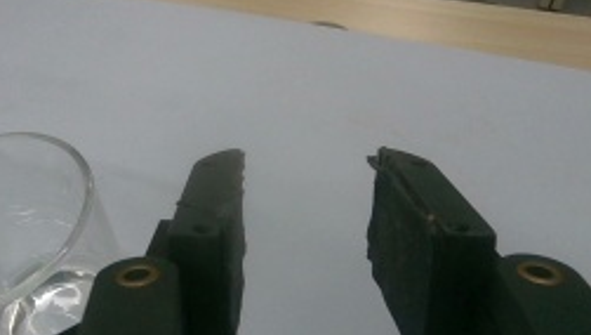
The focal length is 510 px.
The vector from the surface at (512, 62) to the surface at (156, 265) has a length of 0.323 m.
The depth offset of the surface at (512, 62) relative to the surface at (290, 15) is -0.078 m.
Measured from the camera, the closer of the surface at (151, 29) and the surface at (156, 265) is the surface at (156, 265).
